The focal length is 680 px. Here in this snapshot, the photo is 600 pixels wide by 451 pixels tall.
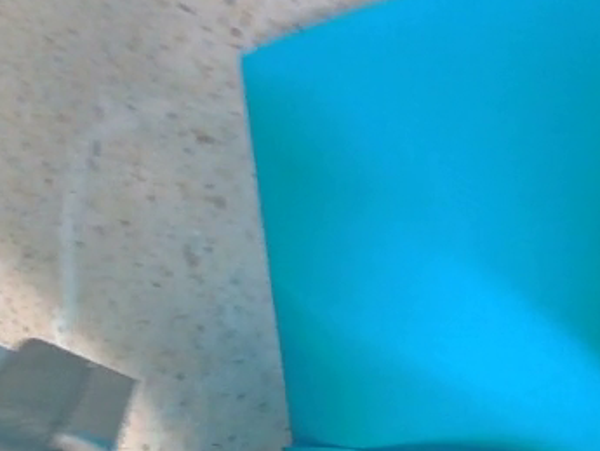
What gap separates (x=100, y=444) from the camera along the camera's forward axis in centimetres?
11.6

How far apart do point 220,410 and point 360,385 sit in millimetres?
61

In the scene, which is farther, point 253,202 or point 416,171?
point 253,202

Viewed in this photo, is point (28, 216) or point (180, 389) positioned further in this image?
point (28, 216)

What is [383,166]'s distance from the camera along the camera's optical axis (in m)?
0.15

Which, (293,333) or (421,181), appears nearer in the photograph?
(421,181)

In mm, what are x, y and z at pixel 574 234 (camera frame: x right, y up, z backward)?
(48, -1, -114)

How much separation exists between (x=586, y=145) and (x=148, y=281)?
0.15 m

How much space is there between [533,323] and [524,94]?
1.64 inches

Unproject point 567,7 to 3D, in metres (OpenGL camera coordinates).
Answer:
(0.046, 0.037, -0.113)

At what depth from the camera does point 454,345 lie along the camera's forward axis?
13.5 cm

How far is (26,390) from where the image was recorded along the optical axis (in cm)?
12.2

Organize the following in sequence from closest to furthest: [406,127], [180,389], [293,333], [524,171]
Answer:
[524,171], [406,127], [293,333], [180,389]

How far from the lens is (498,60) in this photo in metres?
0.12

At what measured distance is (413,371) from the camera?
14.4 centimetres

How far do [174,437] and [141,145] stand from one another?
0.305ft

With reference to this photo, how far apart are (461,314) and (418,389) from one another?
0.02m

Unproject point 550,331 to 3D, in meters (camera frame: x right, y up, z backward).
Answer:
(0.045, -0.019, -0.118)

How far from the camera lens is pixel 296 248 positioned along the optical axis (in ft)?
0.56

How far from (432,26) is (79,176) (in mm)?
162

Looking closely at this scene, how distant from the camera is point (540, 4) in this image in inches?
4.60

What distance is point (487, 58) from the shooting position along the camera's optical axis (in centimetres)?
12.5

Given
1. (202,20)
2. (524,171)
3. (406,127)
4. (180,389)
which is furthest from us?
(180,389)
